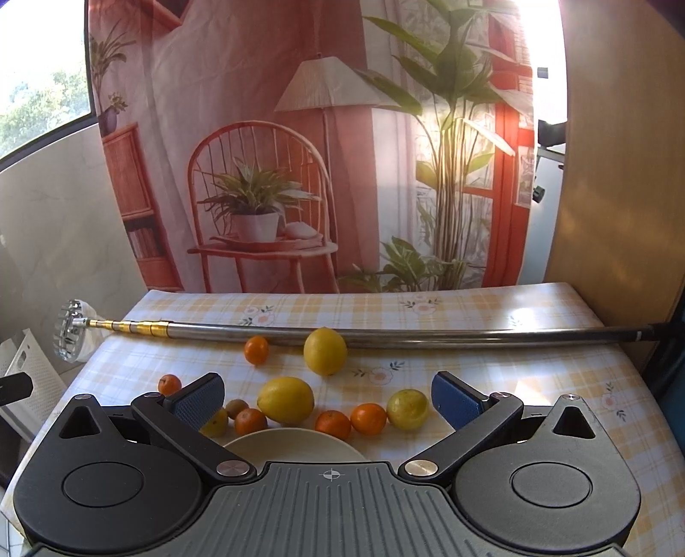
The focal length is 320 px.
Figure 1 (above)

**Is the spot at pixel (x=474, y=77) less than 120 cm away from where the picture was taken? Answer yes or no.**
Yes

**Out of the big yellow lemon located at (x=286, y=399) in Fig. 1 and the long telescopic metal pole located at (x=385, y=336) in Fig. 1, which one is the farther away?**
long telescopic metal pole

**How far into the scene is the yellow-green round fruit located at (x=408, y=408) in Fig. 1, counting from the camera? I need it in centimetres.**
31.2

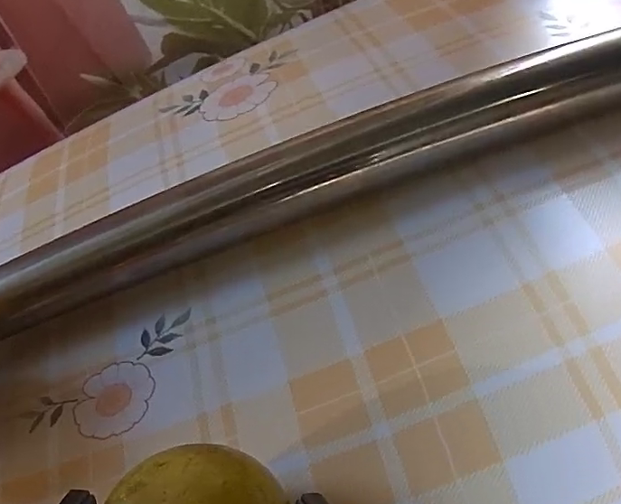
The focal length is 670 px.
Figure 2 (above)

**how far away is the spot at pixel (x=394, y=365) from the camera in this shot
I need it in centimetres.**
18.9

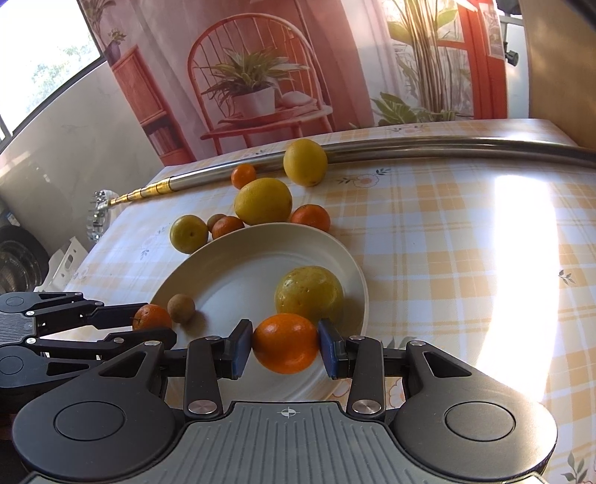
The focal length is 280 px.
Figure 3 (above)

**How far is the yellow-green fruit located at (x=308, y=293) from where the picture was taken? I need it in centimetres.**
17.5

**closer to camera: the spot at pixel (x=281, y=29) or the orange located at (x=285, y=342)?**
orange located at (x=285, y=342)

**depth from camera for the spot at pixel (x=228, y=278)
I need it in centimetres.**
26.5

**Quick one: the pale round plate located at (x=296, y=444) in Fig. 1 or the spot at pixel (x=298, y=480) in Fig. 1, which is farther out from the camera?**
pale round plate located at (x=296, y=444) in Fig. 1

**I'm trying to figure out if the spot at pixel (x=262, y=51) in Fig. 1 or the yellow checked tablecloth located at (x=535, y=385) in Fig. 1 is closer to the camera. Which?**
yellow checked tablecloth located at (x=535, y=385) in Fig. 1

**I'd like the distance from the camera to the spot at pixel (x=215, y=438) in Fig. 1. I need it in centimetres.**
33.6

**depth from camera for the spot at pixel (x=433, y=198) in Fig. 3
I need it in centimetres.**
25.7

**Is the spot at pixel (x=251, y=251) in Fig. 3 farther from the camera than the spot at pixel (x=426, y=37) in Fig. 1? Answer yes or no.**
No

